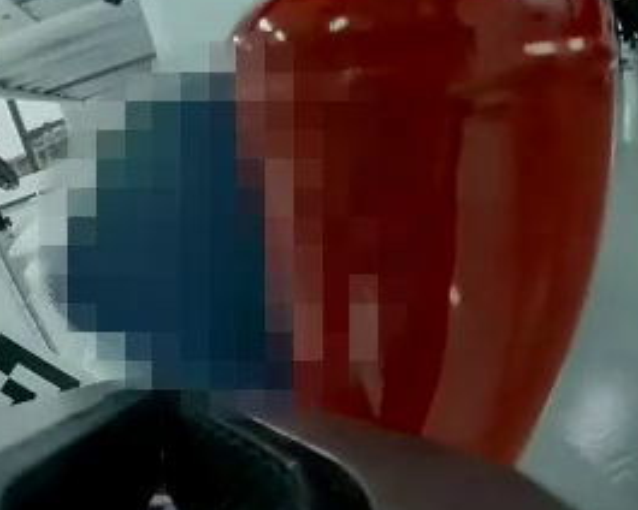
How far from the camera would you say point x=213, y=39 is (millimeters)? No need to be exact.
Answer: 376
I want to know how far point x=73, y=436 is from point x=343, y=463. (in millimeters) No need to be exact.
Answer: 47
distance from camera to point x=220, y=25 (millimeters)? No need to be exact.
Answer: 372
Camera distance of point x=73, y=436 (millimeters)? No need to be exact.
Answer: 52
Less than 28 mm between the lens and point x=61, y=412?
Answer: No
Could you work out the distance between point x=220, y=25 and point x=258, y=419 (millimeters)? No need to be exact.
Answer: 438
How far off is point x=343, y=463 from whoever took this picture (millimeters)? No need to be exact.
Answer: 62
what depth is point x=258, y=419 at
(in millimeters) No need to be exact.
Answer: 72
